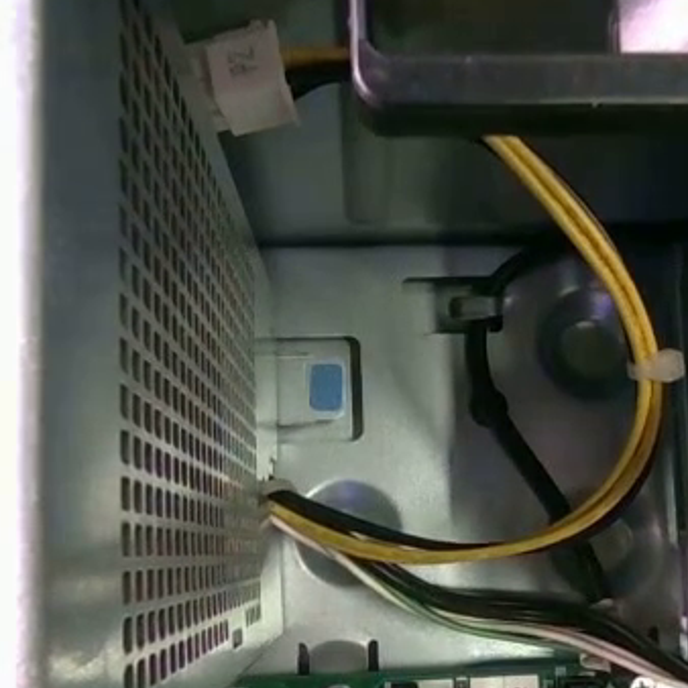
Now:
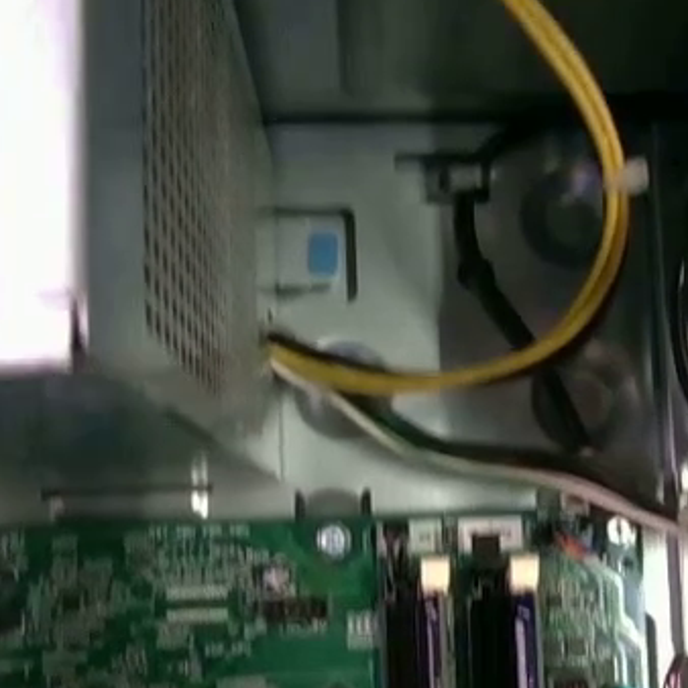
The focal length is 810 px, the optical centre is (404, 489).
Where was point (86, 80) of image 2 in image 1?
[42, 517]
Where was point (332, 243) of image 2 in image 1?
[336, 374]
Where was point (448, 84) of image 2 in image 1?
[459, 213]
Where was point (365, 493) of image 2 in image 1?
[372, 646]
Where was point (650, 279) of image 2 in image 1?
[673, 412]
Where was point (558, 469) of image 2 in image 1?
[578, 629]
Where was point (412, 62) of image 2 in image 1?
[421, 198]
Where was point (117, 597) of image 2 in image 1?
out of view
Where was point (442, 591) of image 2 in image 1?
out of view
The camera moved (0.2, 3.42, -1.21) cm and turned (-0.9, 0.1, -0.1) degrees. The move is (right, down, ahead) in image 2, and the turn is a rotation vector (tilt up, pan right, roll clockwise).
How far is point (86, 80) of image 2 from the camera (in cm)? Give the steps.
Same point in image 1: (42, 517)
Lens distortion: small
Corrected for the turn = (42, 517) rotated by (0.9, -0.1, 0.1) degrees = (40, 504)
Shift in y = 504 - 80 = 424 px
Pixels from centre = 504 - 489 = 15 px
Depth = (focal length * move down - pixels from centre * move ahead) / shift = (810 * 3.42 - 15 * (-1.21)) / 424 = (2770.2 - (-18.15)) / 424 = 2788.35 / 424 = 6.6 cm
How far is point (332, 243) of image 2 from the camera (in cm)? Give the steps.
Same point in image 1: (336, 374)
Lens distortion: small
Corrected for the turn = (336, 374) rotated by (0.9, -0.1, 0.1) degrees = (335, 361)
Shift in y = 361 - 243 = 118 px
Pixels from centre = 361 - 489 = -128 px
Depth = (focal length * move down - pixels from centre * move ahead) / shift = (810 * 3.42 - (-128) * (-1.21)) / 118 = (2770.2 - 154.88) / 118 = 2615.32 / 118 = 22.2 cm
